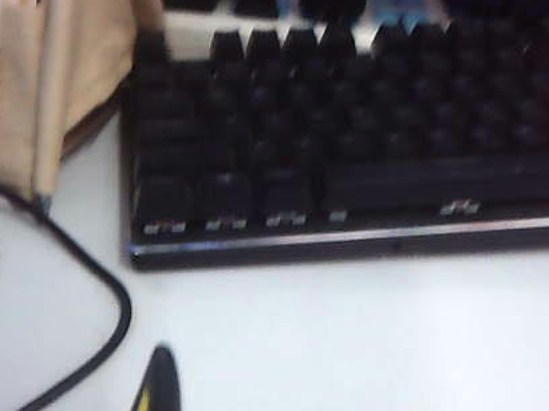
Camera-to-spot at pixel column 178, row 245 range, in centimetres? The depth is 22.9cm.
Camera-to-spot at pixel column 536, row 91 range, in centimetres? About 28.7cm.
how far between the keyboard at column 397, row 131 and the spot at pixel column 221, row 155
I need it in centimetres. Around 7.5cm, point to point.
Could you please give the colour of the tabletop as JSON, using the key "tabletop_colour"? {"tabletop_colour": "white"}
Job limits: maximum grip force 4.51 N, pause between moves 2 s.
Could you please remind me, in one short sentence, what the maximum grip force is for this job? The maximum grip force is 4.51 N.
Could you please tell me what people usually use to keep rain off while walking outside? An umbrella or raincoat
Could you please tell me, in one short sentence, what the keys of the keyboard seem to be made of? The keys seem to be made of plastic.
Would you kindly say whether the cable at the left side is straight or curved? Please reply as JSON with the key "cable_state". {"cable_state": "curved"}
